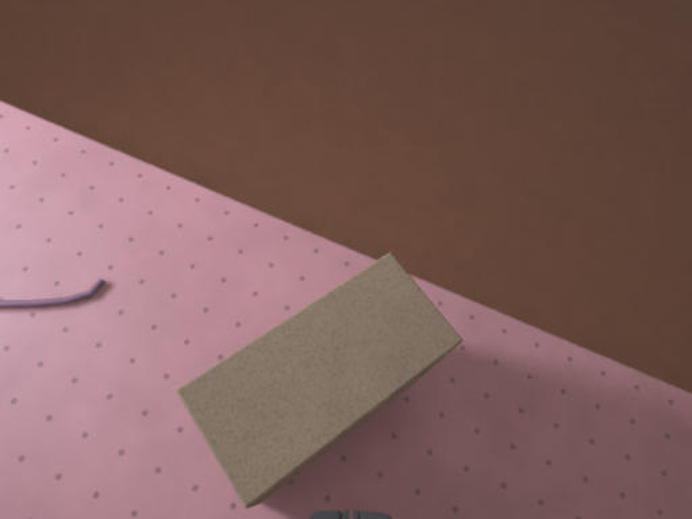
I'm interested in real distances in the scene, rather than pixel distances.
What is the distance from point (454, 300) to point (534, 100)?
1.162 metres

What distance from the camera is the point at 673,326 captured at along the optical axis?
1039 mm

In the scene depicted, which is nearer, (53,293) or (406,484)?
(406,484)

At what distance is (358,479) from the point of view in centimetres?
25.2

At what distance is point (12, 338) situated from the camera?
0.866 feet

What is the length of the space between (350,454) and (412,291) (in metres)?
0.110

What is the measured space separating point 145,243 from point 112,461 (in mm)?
122

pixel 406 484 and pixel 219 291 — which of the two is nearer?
pixel 406 484

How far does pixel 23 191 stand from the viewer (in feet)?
0.993

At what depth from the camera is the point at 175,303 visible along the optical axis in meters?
0.282

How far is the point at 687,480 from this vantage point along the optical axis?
270 millimetres

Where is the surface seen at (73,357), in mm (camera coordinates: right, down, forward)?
(-147, 53, 263)

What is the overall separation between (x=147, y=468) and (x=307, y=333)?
0.128 meters

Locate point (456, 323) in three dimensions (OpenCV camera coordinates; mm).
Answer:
(67, 39, 295)

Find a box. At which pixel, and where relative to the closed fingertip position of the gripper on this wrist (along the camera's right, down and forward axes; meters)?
(316, 377), offset (-0.012, -0.014, 0.071)

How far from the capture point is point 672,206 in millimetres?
1181

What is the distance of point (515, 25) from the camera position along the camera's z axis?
55.51 inches

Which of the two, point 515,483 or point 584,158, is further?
point 584,158
